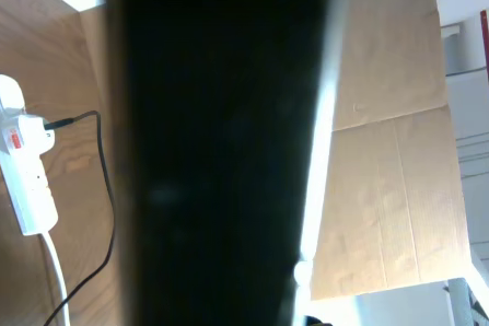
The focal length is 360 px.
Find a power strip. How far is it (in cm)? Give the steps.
Position in the image: (21, 138)
Edges: (2, 74), (52, 226)
Span in the image = √((52 - 2)² + (226 - 74)²) = 160 px
Real span ≈ 20.1 cm
Distance from the camera = focal length · real span / span in the image = 360 · 20.1 / 160 = 45.2 cm
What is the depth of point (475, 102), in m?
2.715
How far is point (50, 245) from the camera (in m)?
0.487
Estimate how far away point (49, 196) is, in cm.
49.1
